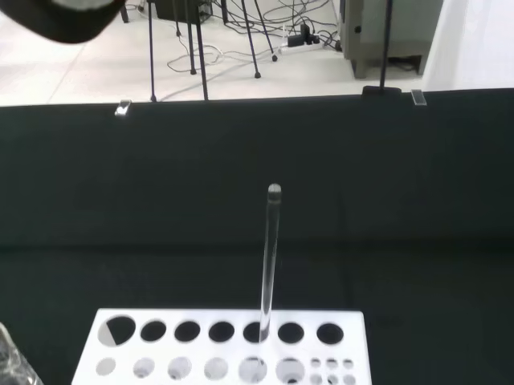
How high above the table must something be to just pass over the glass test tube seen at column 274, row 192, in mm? 245
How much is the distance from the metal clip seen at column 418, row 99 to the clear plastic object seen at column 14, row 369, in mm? 690
